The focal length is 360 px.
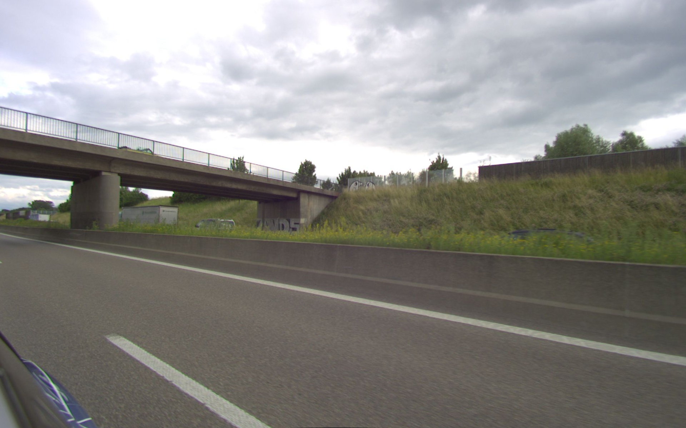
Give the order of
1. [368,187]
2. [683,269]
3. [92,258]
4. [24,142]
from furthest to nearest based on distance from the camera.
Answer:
[368,187]
[24,142]
[92,258]
[683,269]

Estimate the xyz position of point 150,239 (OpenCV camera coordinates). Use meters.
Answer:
(-7.63, 1.06, 14.53)

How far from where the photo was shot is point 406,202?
38503mm

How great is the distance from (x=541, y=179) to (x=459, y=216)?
27.0ft

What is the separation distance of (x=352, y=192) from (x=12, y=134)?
34.1m

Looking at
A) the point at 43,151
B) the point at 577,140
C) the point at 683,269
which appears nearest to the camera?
the point at 683,269

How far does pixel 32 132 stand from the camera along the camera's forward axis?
66.5 ft

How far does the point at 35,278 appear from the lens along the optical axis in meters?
9.13

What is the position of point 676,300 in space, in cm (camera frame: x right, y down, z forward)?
(407, 102, 428)

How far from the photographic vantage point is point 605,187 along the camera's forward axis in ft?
91.0

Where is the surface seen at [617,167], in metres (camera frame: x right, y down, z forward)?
(23.43, -3.69, 29.83)

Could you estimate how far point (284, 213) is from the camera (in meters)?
44.6

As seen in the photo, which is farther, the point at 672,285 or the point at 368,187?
the point at 368,187

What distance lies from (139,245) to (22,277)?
19.5 feet

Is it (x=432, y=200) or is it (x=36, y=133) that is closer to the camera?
(x=36, y=133)

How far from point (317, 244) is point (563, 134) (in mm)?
35174

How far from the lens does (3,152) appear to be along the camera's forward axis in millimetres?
19977

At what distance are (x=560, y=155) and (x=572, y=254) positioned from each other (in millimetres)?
34867

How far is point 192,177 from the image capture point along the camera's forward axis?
30618 mm

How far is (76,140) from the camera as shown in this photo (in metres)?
22.2

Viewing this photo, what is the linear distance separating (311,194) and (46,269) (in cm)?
3478

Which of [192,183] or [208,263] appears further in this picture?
[192,183]

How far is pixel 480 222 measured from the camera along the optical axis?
3060 cm
